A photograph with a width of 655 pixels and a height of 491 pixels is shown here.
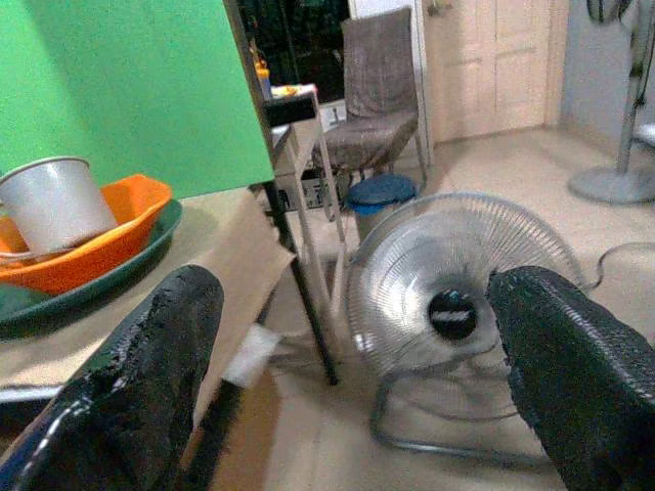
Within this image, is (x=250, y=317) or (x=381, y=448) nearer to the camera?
(x=250, y=317)

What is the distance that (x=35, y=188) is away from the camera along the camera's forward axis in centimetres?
34.4

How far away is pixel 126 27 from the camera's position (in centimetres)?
45.3

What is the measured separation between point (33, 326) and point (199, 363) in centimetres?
30.9

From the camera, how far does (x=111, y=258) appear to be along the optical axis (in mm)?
318

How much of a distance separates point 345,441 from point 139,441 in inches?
37.01

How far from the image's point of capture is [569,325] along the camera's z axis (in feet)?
0.233

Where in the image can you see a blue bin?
(378, 193)

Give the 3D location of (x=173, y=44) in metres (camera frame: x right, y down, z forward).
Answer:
(-0.169, -0.220, 0.456)

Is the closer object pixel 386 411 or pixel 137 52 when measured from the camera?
pixel 137 52

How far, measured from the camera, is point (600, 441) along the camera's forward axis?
64 mm

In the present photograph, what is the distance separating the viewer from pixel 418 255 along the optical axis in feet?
2.658

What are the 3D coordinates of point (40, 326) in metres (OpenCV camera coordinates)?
(-0.217, 0.063, 0.315)

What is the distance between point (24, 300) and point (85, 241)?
2.70 inches

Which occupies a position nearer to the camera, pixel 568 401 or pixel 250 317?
pixel 568 401

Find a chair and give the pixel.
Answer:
[379, 92]

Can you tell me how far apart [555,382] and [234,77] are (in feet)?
1.539

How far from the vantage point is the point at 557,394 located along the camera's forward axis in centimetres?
7.4

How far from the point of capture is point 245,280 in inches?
17.44

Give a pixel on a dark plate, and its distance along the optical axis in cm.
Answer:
(103,289), 32.8 cm
